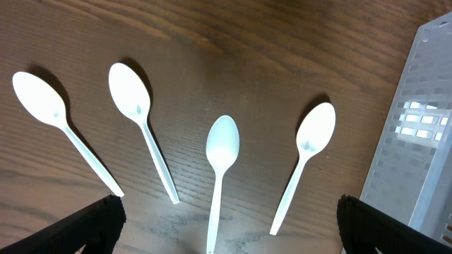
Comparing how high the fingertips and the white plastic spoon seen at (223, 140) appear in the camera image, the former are lower.
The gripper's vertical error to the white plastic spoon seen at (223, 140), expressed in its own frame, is 0.05 metres down.
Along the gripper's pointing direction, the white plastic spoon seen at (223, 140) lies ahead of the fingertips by 0.16 metres.
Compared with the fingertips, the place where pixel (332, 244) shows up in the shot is lower.
